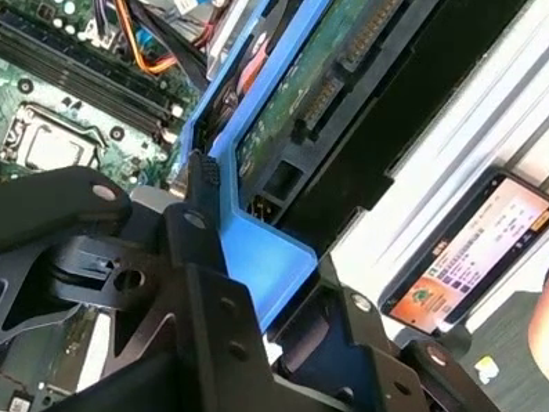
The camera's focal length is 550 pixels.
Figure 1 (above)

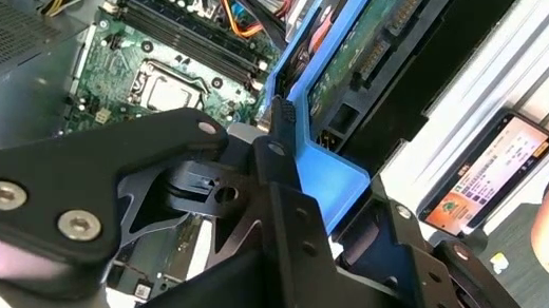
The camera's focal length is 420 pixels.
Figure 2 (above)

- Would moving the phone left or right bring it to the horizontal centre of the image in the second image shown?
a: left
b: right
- a
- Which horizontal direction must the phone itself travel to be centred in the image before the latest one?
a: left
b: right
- a
